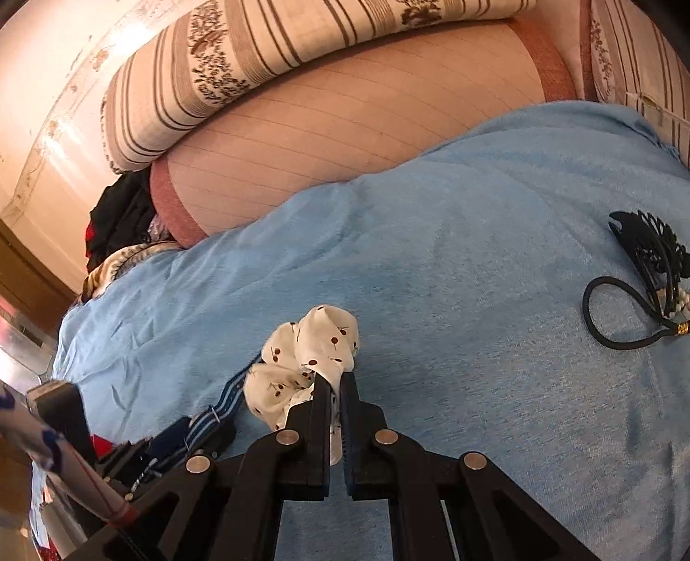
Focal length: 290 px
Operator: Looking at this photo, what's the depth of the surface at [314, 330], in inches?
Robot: Depth: 5.6 in.
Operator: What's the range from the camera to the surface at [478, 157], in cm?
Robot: The surface at [478, 157] sits about 29.4 cm away.
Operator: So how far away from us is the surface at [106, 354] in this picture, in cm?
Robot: It's roughly 35.5 cm from the lens.
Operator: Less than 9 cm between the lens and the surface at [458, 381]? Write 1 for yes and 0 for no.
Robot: 0
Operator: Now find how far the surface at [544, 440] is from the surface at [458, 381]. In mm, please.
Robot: Roughly 68 mm in a straight line.
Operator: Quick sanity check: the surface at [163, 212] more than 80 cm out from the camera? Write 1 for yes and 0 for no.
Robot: 0
